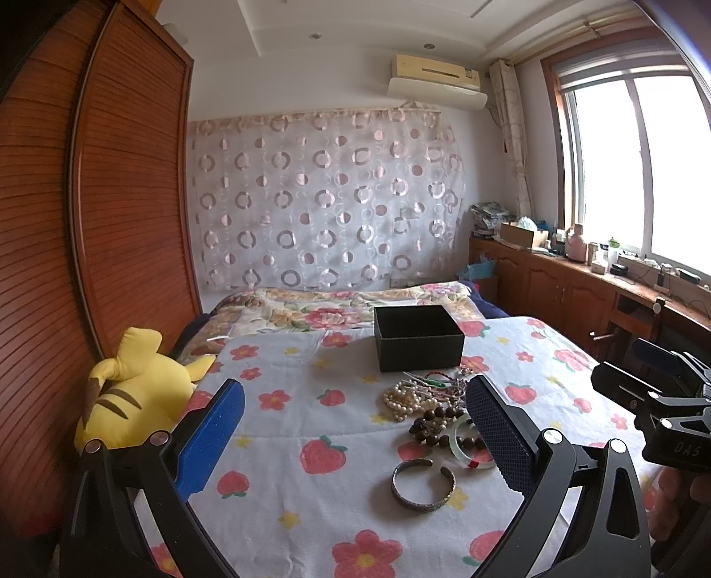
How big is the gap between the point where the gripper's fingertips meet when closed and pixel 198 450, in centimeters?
8.2

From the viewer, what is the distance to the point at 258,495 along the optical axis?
0.656 ft

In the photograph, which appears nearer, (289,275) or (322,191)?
(322,191)

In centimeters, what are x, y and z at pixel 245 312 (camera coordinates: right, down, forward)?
(-52.0, 4.8, 122.4)

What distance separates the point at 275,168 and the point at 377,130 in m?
0.880

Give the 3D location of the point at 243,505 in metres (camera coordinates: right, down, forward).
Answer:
(-0.104, 0.189, 0.187)

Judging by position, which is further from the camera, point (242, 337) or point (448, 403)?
point (242, 337)

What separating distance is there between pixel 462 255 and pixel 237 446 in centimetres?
242.1

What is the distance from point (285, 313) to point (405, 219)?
1388 millimetres

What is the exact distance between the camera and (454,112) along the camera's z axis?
1.900 m

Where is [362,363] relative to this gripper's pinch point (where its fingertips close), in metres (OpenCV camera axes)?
(0.012, 0.062, 0.295)

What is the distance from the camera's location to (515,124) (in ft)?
5.383

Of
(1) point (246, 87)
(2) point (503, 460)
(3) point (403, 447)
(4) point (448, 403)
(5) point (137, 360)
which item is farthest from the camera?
(1) point (246, 87)

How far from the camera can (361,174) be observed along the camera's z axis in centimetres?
201.5

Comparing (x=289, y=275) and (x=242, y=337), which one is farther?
(x=289, y=275)

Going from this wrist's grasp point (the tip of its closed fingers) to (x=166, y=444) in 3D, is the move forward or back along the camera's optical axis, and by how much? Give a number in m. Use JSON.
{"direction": "back", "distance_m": 0.072}

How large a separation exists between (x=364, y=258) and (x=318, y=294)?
2.696ft

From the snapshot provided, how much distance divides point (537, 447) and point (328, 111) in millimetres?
2365

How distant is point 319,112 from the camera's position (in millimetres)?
1796

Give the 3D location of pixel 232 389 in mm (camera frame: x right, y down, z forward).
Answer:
(-49, 35, 98)

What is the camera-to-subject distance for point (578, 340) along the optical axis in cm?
115.4

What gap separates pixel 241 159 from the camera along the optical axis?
6.016 ft

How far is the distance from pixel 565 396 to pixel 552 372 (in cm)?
6.3

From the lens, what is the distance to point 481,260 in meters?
2.115

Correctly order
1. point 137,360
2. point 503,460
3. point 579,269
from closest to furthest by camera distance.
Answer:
point 503,460
point 137,360
point 579,269

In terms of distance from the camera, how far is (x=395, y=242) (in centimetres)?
223.6

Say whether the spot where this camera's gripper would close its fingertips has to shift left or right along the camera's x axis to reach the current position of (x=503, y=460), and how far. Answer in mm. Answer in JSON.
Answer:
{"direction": "right", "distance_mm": 48}
